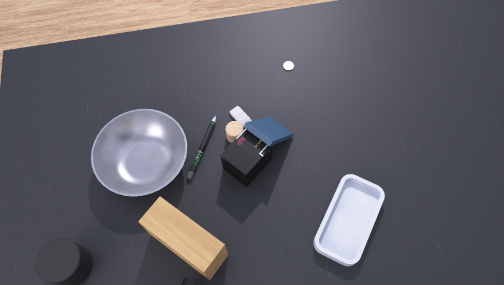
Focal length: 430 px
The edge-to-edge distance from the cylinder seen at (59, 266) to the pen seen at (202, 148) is 17.8 centimeters.
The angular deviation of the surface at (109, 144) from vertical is 39 degrees.
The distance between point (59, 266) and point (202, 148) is 26.6 centimeters.
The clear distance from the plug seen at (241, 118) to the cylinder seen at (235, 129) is 0.4 centimeters.
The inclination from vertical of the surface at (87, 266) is 0 degrees.
